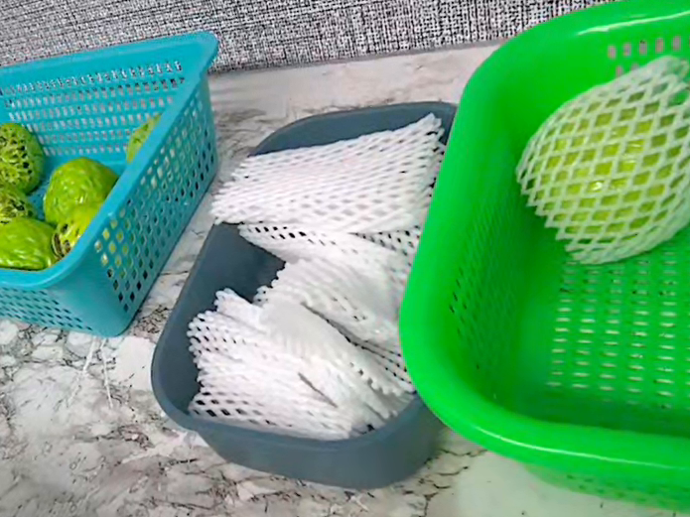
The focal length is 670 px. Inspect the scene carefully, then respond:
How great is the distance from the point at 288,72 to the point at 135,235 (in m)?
0.261

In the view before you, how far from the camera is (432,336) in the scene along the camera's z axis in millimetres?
305

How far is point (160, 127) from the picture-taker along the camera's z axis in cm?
47.4

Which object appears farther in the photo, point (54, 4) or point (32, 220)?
point (54, 4)

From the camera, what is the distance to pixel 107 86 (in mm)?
611

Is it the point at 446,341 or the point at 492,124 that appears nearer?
the point at 446,341

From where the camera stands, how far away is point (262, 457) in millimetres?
357

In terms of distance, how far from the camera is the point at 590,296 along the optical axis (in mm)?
411

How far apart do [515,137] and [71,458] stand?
34.6cm

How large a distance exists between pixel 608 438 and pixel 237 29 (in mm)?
568

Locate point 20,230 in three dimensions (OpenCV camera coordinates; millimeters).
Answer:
(-268, -22, 507)

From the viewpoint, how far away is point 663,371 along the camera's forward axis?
371 millimetres

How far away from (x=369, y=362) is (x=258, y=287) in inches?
6.05

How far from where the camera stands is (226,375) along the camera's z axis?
14.65 inches

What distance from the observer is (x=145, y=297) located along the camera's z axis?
1.734 feet

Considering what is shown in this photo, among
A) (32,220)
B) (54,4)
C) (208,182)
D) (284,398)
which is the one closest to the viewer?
(284,398)

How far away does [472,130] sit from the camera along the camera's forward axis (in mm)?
382

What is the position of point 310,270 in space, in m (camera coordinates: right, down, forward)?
(-0.024, 0.007, 0.393)

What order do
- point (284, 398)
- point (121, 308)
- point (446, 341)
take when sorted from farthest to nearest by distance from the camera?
point (121, 308), point (284, 398), point (446, 341)

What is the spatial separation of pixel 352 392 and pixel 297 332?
0.163 feet

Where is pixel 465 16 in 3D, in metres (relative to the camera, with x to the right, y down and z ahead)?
(0.092, -0.189, 0.614)

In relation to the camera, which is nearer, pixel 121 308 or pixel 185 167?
pixel 121 308

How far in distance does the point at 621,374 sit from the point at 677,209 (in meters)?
0.081
